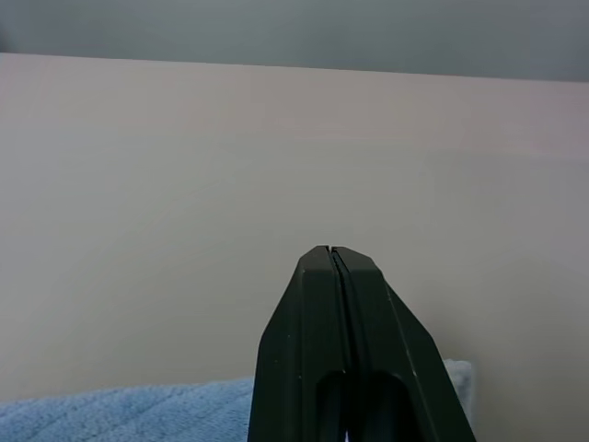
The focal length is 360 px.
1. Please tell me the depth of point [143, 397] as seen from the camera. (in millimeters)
136
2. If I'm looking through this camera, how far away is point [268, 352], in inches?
2.5
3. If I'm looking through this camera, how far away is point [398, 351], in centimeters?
6.1
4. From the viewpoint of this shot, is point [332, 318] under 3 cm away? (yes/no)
No
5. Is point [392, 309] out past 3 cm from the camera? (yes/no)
Yes
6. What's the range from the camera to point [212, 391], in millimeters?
135
